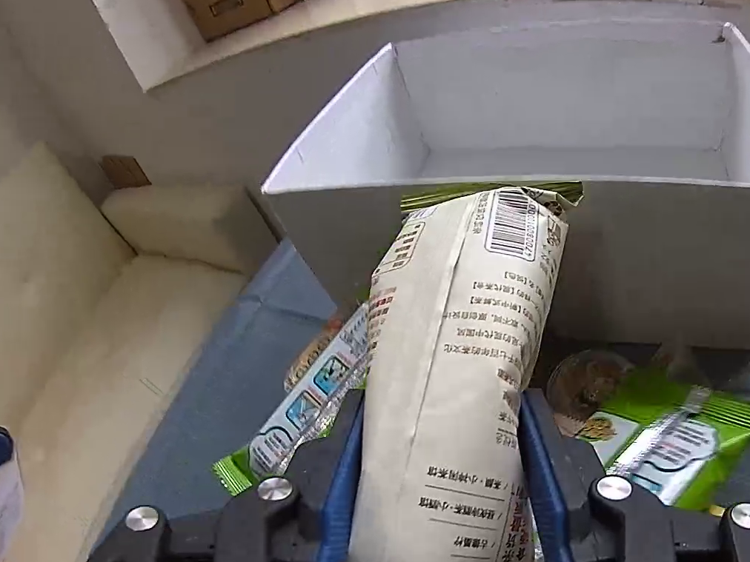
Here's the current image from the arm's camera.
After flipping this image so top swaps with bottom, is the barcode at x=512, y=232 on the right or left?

Right.

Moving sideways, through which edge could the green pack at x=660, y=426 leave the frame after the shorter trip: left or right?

Right.

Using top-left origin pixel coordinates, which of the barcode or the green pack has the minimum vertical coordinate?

The barcode.

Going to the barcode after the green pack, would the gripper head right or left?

Left.

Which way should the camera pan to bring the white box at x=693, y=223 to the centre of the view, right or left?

Right.

